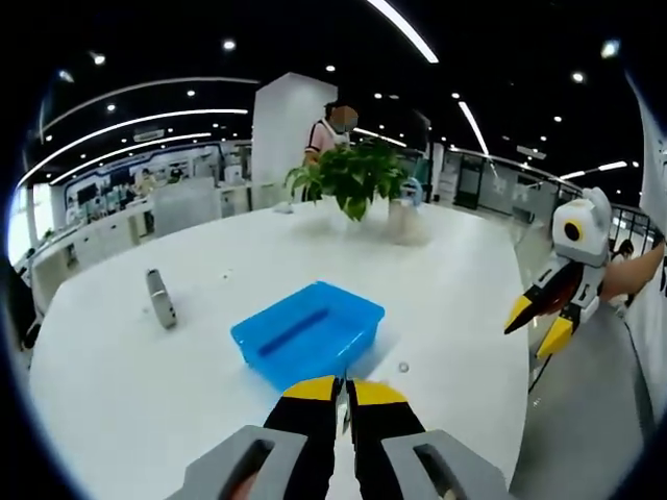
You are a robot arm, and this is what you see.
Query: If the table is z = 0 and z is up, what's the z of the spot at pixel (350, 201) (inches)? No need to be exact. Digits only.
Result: 5
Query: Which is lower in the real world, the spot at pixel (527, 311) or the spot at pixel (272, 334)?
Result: spot at pixel (272, 334)
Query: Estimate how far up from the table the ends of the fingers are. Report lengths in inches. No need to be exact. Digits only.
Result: 5
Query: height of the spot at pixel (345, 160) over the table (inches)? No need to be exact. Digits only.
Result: 10
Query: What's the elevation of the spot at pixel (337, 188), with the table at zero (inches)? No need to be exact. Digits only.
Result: 6
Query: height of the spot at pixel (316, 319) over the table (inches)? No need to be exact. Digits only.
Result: 0
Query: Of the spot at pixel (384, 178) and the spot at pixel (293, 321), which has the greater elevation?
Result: spot at pixel (384, 178)
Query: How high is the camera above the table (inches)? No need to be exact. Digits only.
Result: 9
